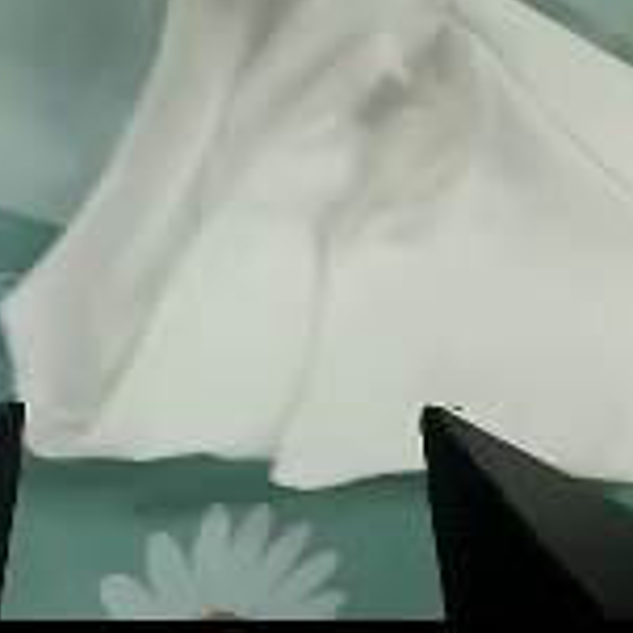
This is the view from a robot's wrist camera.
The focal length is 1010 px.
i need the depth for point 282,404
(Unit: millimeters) 360 mm
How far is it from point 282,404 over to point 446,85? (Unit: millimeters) 129 mm
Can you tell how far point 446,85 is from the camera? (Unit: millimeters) 366 mm
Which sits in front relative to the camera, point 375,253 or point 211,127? point 211,127
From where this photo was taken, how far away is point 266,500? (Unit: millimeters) 365 mm
